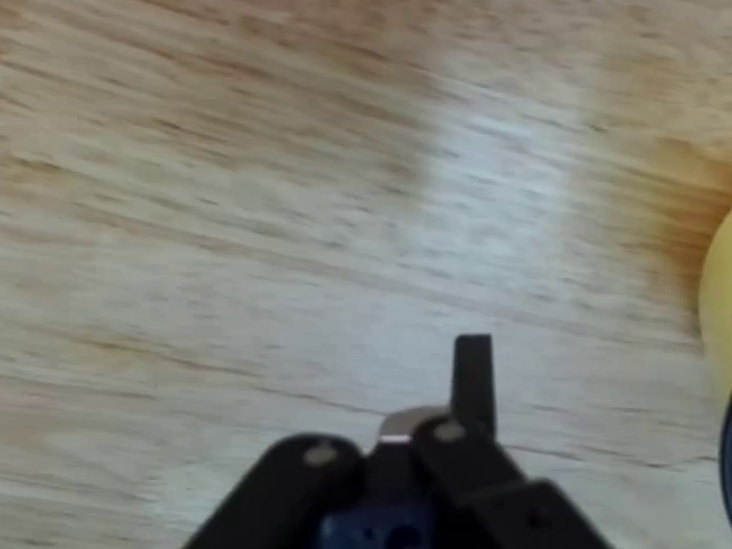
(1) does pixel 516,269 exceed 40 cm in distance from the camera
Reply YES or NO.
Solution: NO
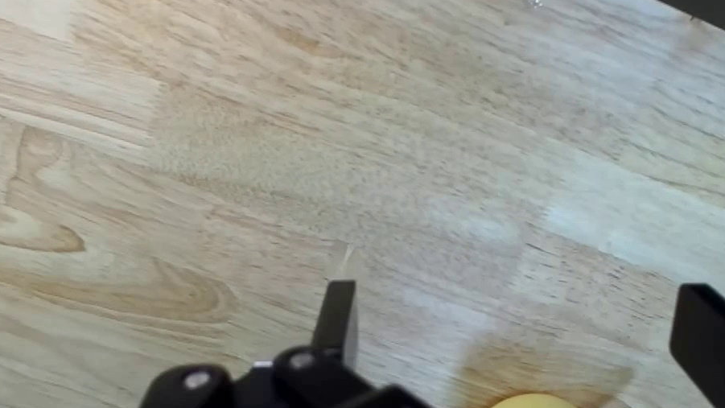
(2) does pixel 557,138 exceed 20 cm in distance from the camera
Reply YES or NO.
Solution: YES
